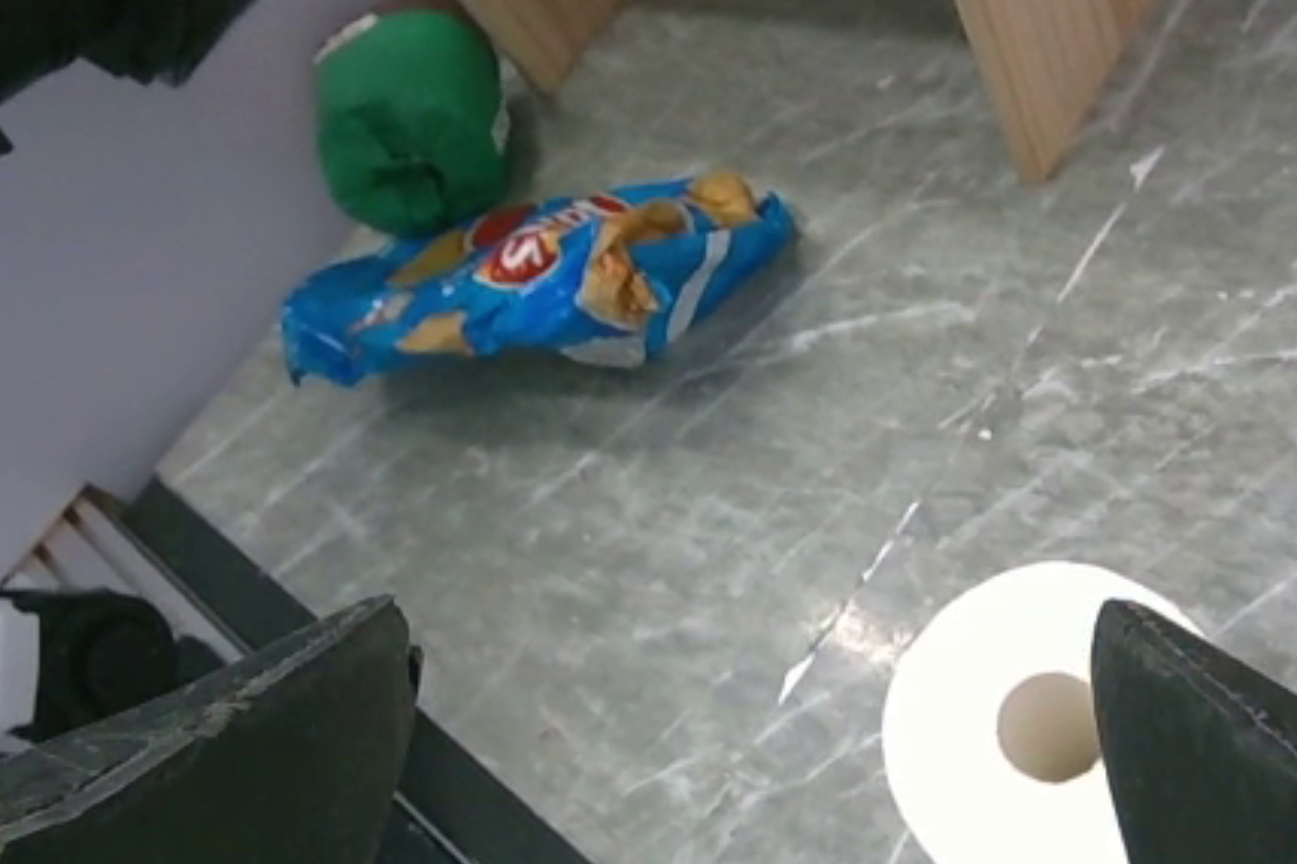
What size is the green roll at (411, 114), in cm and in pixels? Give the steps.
True size ≈ 14.6 cm
Endpoints: (405, 2), (419, 235)
Size in the image = √((419 − 405)² + (235 − 2)²) = 233 px
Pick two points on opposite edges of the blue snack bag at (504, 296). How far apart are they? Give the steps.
True size ≈ 28.8 cm
Endpoints: (282, 333), (778, 252)
Size in the image = √((778 − 282)² + (333 − 252)²) = 503 px
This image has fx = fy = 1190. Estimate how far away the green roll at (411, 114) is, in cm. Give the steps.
Distance from the camera = focal length × true size ÷ size in the image = 1190 × 14.6 ÷ 233 = 74.6 cm
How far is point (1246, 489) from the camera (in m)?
0.482
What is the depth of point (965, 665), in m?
0.383
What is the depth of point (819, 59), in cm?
72.5
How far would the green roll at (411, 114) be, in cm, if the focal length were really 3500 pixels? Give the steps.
Distance from the camera = focal length × true size ÷ size in the image = 3500 × 14.6 ÷ 233 = 219.3 cm
